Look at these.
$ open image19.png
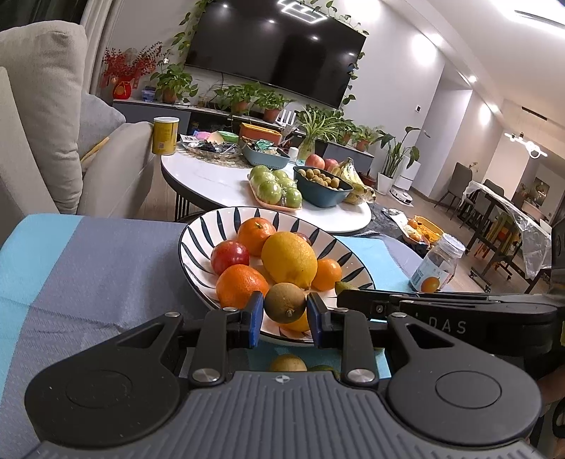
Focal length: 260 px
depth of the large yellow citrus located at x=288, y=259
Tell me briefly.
Maybe 0.22 meters.
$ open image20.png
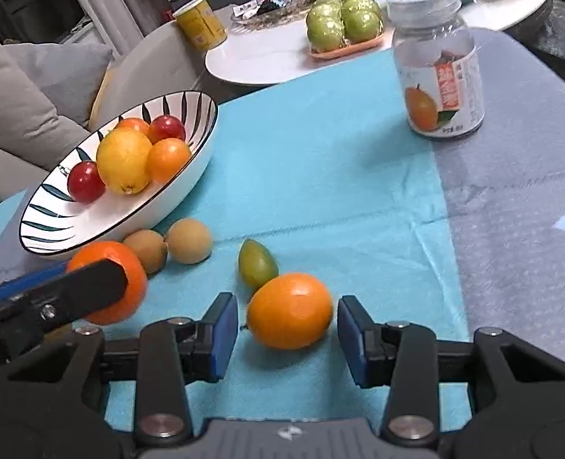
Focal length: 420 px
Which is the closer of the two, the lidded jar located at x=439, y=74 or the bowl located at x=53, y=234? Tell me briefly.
The lidded jar, I think.
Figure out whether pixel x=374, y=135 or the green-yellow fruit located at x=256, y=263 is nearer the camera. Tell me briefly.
The green-yellow fruit located at x=256, y=263, I think.
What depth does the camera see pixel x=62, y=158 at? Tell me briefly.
Roughly 0.64 meters from the viewpoint.
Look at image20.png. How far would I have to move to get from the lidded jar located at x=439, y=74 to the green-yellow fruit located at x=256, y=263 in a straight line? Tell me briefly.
Estimated: 0.13 meters.
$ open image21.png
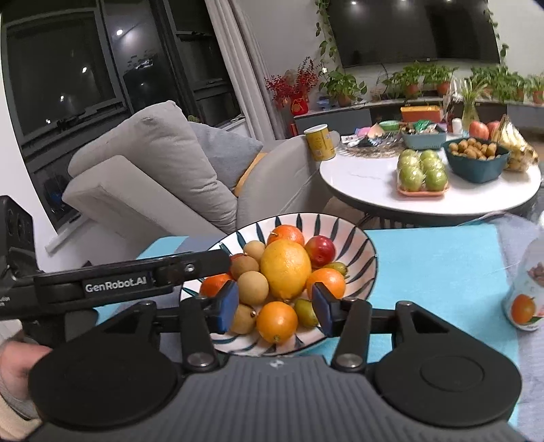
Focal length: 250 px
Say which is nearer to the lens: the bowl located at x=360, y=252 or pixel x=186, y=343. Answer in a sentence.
I'd say pixel x=186, y=343.
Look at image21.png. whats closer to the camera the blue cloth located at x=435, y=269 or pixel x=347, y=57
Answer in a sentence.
The blue cloth located at x=435, y=269 is in front.
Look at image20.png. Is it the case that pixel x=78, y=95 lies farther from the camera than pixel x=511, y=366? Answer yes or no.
yes
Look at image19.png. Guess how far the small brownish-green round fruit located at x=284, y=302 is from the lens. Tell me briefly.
Looks like 0.15 meters.
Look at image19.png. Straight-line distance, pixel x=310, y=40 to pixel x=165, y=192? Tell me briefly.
approx 2.00 meters
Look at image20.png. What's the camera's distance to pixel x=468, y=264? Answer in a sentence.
The camera is 0.17 meters from pixel x=468, y=264.
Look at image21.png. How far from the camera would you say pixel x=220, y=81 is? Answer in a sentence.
It's about 1.95 meters away.
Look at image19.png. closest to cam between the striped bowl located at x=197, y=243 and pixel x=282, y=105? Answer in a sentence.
The striped bowl located at x=197, y=243 is the nearer one.
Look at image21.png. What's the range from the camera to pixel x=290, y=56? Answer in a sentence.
Pixel x=290, y=56 sits about 2.03 meters away.
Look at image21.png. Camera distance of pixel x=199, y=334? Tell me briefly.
Roughly 0.07 meters.
